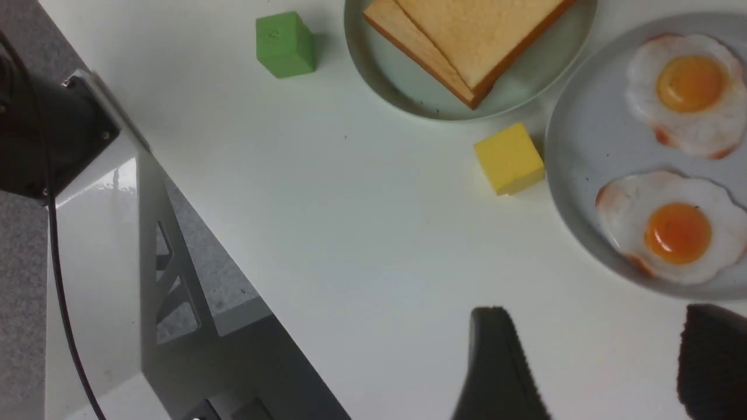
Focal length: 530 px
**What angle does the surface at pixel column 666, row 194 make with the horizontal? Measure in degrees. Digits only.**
4

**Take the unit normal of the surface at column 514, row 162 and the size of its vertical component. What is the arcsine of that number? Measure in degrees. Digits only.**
90

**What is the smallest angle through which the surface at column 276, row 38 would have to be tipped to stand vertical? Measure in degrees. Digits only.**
90

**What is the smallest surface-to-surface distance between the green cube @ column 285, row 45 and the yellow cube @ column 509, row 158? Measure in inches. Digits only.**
6.1

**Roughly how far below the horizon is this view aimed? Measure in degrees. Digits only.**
70

